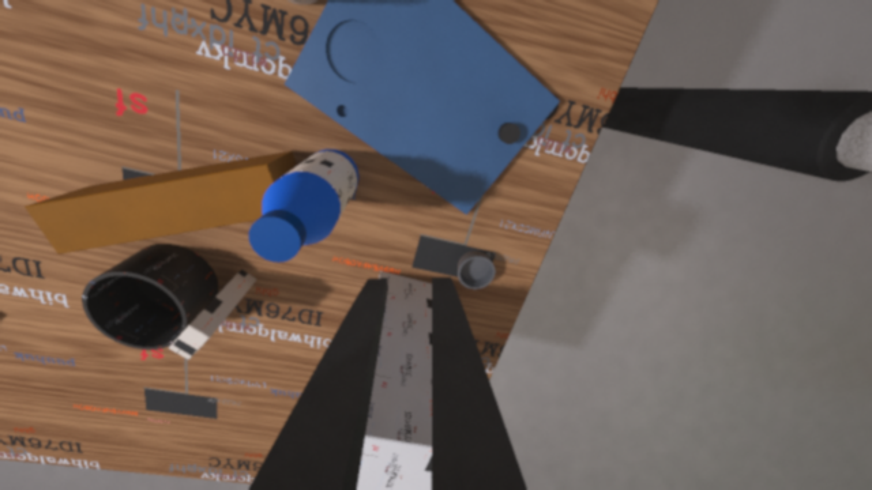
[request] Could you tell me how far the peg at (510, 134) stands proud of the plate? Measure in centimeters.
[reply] 1.2
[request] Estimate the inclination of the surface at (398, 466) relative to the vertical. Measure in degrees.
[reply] 90
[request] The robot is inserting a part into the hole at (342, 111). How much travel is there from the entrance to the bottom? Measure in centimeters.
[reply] 0.6
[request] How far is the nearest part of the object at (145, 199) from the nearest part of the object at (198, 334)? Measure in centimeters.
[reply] 7.2
